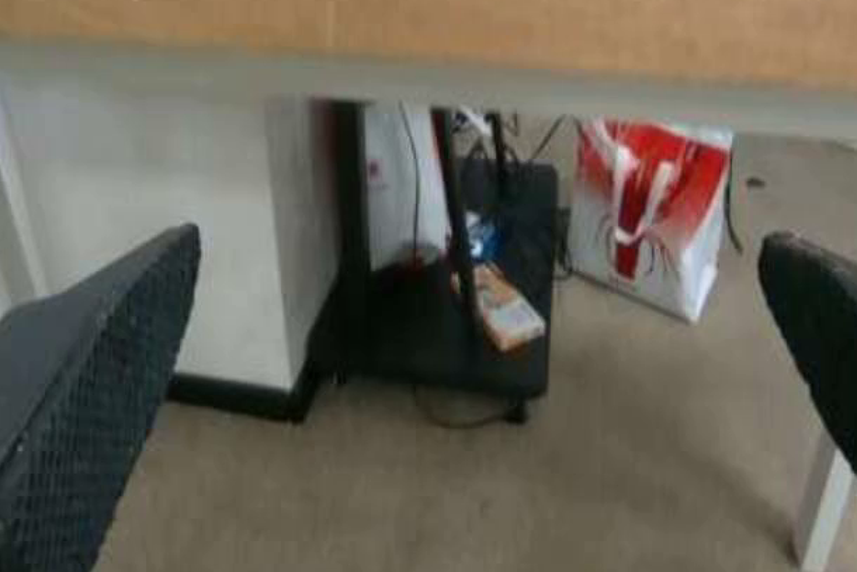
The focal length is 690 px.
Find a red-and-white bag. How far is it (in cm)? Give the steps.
Pixel: (648, 212)
Opposite edges: (572, 210), (723, 227)
Size in the image = √((723 - 572)² + (227 - 210)²) = 152 px
True size ≈ 29.0 cm
Distance from the camera = focal length × true size / size in the image = 690 × 29.0 / 152 = 131.6 cm
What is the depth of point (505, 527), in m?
1.00
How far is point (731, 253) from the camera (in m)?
1.53
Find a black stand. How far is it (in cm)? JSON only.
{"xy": [395, 322], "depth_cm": 123.6}
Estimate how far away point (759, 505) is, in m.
1.02
